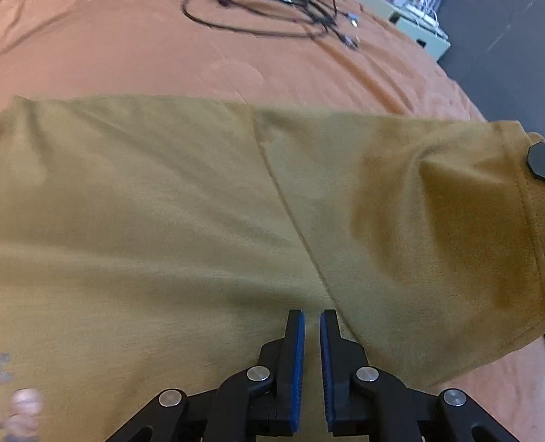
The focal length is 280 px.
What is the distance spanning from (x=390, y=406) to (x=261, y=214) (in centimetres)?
10.8

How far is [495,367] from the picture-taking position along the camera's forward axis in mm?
139

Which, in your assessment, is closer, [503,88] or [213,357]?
[213,357]

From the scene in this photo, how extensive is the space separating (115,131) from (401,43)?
19.07 inches

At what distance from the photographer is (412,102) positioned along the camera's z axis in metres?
0.28

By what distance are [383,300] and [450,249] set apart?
4.7cm

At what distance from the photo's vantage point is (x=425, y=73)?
0.35 meters

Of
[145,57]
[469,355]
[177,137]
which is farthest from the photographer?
[145,57]

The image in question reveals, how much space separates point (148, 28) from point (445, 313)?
34.8 centimetres

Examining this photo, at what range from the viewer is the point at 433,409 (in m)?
0.06

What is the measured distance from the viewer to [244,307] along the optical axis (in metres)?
0.12

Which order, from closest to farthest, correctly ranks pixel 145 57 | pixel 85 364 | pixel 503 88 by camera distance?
pixel 85 364, pixel 145 57, pixel 503 88

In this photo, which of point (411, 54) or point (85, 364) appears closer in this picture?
point (85, 364)

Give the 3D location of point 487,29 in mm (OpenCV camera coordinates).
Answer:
(879, -873, 746)

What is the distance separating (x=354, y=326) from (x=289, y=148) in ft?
0.37

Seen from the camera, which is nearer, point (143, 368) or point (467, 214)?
point (143, 368)

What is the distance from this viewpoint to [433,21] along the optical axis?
34.99 inches

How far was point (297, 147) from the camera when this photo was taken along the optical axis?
177mm

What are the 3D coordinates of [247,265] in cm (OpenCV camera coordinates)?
(-1.1, 2.0, 12.7)

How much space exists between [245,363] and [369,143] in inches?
6.48

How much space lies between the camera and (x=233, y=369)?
0.10 m

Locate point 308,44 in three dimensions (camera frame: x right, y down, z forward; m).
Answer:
(0.035, -0.205, 0.282)

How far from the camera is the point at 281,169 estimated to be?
16.5 centimetres
